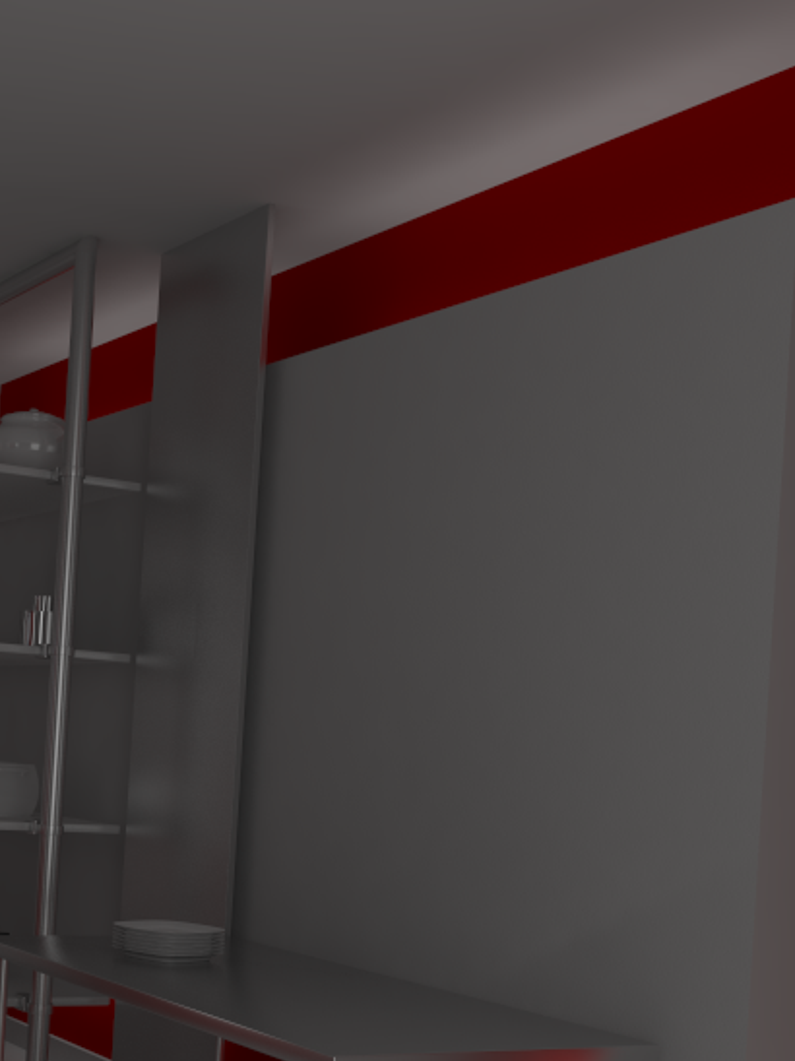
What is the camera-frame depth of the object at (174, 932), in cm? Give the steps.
Edges: (112, 933), (223, 933)
True span across the line of sight ≈ 25.7 cm
Span in the image = 223 − 112 = 111 px
Focal length ≈ 1720 px
Distance from the camera = focal length × true span / span in the image = 1720 × 25.7 / 111 = 398.2 cm
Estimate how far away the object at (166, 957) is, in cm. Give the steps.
Edges: (114, 951), (217, 958)
True span across the line of sight ≈ 23.8 cm
Span in the image = √((217 − 114)² + (958 − 951)²) = 103 px
Distance from the camera = focal length × true span / span in the image = 1720 × 23.8 / 103 = 397.4 cm
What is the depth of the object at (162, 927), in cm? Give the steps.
Edges: (114, 924), (223, 930)
True span across the line of sight ≈ 25.3 cm
Span in the image = √((223 − 114)² + (930 − 924)²) = 109 px
Distance from the camera = focal length × true span / span in the image = 1720 × 25.3 / 109 = 399.2 cm
